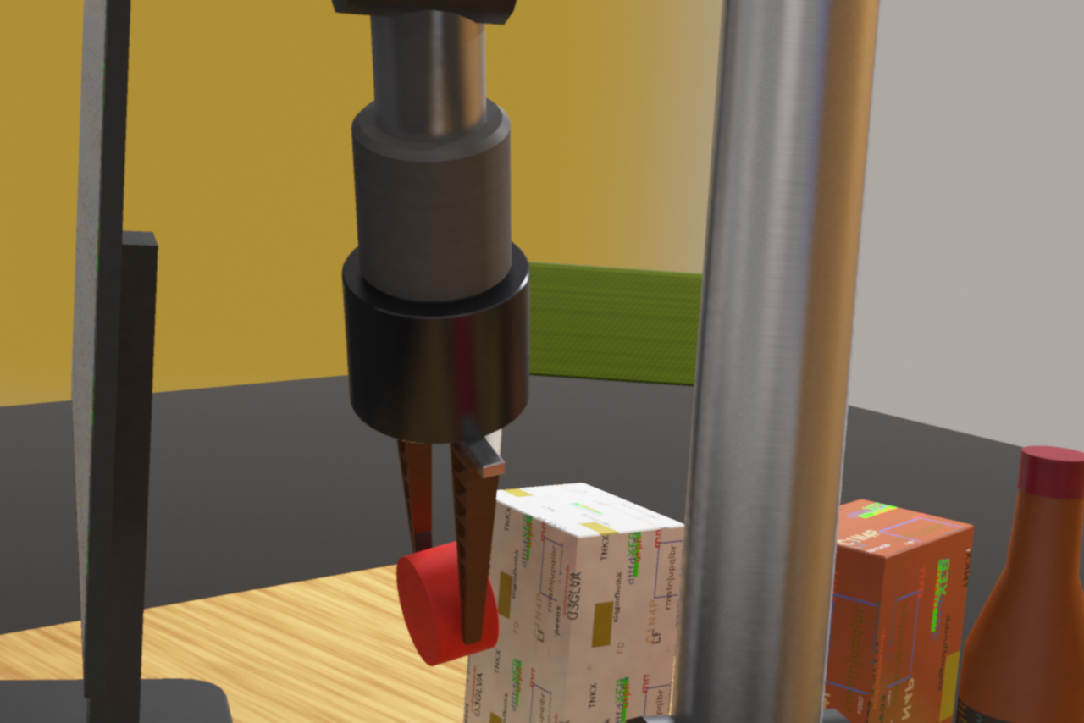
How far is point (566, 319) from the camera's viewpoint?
2.86 meters

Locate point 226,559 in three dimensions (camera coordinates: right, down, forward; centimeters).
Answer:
(-67.7, 42.5, 425.7)

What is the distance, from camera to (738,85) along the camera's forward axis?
1.734 ft

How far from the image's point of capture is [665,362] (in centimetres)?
287.2

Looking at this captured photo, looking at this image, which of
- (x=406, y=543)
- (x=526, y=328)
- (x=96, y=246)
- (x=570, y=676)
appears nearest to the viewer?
(x=96, y=246)

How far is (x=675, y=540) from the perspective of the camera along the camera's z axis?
983 millimetres

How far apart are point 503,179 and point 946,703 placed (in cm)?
39.6

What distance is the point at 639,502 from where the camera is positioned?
16.488 ft

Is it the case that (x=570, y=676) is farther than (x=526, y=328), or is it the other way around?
(x=570, y=676)

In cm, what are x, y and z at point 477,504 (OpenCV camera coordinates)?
(-2.6, 5.8, 80.4)

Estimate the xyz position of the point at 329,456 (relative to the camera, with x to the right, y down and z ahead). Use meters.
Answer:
(-0.564, 0.253, 5.273)

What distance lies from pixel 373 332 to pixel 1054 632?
33.1 centimetres

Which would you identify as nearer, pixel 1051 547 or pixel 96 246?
pixel 96 246

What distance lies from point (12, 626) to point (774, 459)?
3.38 m

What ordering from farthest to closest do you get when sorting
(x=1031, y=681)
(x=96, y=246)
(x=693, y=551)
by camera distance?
(x=1031, y=681), (x=96, y=246), (x=693, y=551)

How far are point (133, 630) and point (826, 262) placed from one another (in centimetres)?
57.5

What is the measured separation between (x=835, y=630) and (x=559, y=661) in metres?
0.14

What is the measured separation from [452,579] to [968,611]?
357.3 cm

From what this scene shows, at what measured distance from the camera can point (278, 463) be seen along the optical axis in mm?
5154

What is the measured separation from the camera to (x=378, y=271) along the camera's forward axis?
765 mm

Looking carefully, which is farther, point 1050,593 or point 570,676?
point 570,676

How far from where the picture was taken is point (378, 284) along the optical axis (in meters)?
0.77

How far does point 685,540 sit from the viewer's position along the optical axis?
557 millimetres
